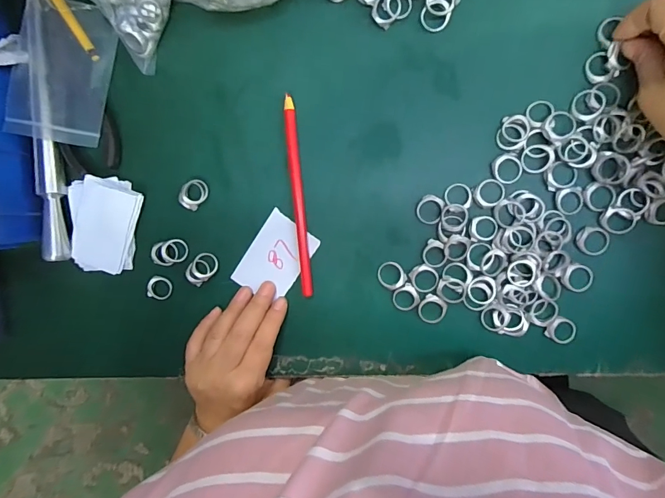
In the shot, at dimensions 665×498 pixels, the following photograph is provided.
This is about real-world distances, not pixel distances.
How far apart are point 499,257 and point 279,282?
0.618 feet

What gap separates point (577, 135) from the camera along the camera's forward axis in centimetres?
30.4

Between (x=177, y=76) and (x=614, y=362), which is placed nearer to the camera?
(x=614, y=362)

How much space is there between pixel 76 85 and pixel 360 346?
341 mm

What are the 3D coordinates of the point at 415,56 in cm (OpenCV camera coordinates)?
(6.7, -15.6, 32.2)

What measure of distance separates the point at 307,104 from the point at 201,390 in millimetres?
260

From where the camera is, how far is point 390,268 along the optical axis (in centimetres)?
33.9

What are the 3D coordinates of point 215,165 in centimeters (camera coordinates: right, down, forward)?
(-10.4, -7.5, 35.4)

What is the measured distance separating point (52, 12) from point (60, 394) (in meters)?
1.377

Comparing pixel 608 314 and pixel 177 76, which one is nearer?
pixel 608 314

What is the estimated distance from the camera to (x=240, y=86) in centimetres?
34.4

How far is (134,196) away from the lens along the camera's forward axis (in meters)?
0.359

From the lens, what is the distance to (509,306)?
32.4 cm

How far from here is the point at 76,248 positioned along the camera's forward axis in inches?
15.00

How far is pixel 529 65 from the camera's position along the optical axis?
1.018 ft

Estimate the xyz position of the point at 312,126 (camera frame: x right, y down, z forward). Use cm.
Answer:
(-1.7, -10.4, 33.8)

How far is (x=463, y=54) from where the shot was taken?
31.6cm

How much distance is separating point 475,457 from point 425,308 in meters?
0.141

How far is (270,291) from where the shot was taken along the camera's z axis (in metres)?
0.352

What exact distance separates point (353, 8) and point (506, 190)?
0.632ft
